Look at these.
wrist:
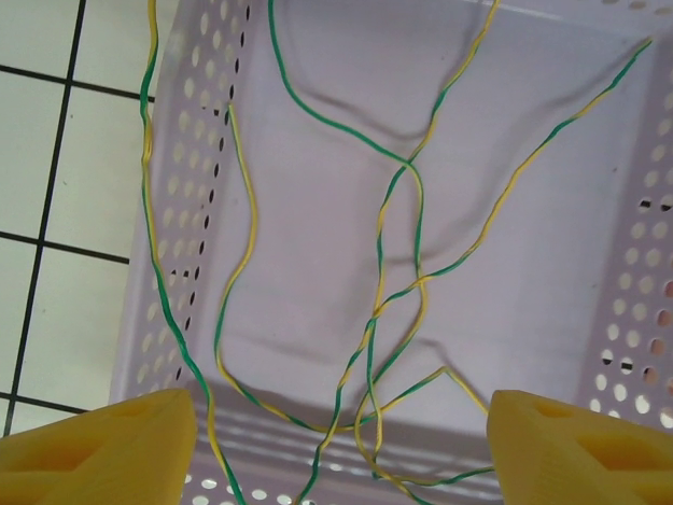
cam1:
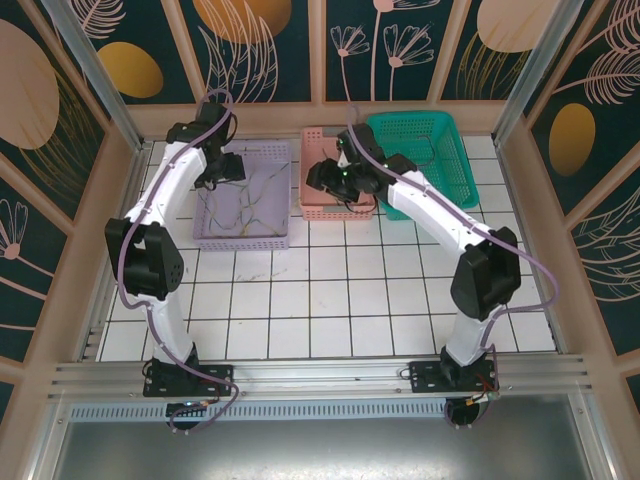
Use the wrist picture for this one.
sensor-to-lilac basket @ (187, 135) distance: 194 millimeters
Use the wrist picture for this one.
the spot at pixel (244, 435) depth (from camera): 265 millimeters
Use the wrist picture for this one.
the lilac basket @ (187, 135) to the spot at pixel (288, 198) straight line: 76 millimeters
